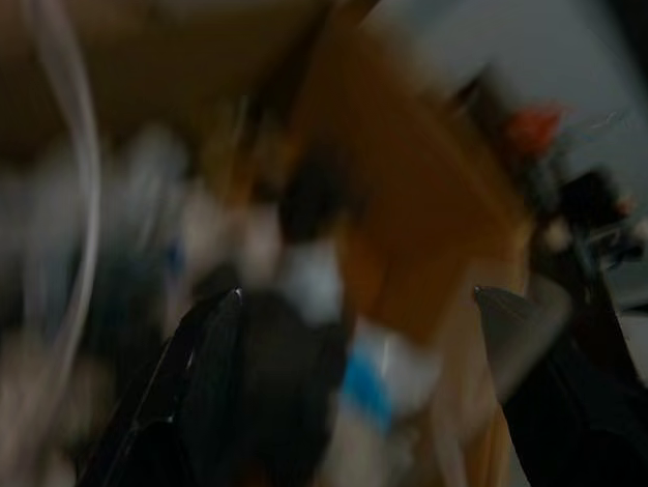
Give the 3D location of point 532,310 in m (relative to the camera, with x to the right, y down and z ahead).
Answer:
(0.045, 0.014, 0.090)

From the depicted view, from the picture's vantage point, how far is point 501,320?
0.314 feet

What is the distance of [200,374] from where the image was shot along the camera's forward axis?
0.259 ft

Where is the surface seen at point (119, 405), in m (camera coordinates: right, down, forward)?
(-0.034, 0.027, 0.070)

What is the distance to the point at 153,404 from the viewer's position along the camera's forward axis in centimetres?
6.9

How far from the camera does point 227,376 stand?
0.094m

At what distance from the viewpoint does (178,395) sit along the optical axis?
7.0cm

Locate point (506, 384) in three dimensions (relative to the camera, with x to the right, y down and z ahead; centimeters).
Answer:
(3.9, 3.0, 8.9)

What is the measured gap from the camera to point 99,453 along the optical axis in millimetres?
63

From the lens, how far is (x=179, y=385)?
7.2 cm

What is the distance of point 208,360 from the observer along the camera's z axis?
8.4 cm

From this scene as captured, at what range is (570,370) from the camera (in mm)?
74
